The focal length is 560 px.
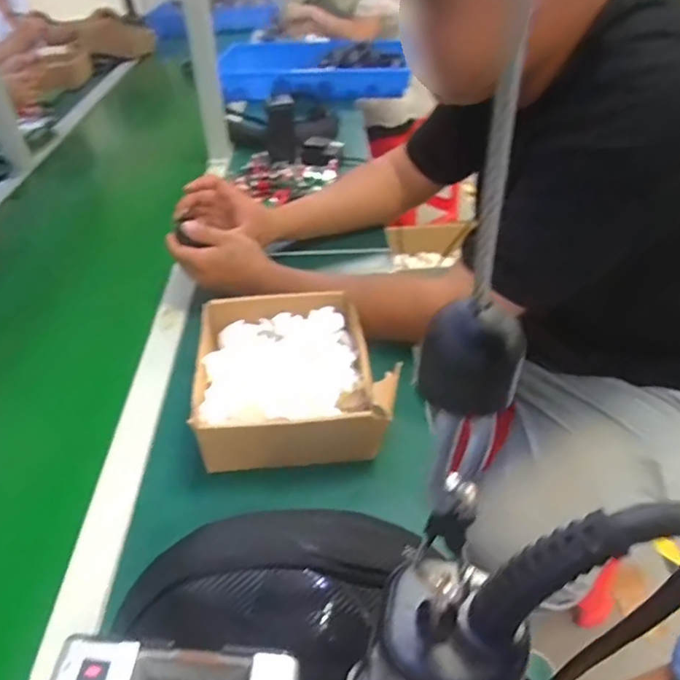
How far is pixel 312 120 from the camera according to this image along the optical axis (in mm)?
1378

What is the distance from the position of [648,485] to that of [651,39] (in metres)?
0.481

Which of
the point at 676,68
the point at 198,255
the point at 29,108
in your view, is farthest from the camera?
the point at 29,108

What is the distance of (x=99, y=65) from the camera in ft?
6.019

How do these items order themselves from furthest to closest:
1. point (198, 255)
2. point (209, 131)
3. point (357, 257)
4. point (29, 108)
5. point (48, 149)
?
point (29, 108) > point (48, 149) > point (209, 131) > point (357, 257) > point (198, 255)

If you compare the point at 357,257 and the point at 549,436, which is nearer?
the point at 549,436

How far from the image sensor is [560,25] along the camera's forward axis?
74.3cm

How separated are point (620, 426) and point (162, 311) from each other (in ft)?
2.026

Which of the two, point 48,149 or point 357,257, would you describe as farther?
point 48,149

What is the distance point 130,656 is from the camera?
0.267 metres

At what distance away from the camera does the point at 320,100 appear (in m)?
1.461

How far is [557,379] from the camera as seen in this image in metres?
0.812

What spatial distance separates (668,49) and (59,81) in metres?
1.685

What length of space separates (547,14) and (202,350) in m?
0.603

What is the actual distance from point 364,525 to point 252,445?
12.7cm

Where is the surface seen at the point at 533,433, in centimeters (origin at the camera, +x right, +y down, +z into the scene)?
(26.0, 12.8, 77.3)

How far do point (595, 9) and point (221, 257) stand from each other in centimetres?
50.4

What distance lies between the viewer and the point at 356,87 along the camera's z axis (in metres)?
1.440

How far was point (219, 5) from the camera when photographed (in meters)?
2.372

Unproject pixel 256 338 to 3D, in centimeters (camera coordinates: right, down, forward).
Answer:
(-10.1, -0.1, 66.2)

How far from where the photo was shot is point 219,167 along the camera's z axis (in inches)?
46.71

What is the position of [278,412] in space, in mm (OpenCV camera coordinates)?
(-71, 84, 627)

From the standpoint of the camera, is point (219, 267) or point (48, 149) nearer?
point (219, 267)
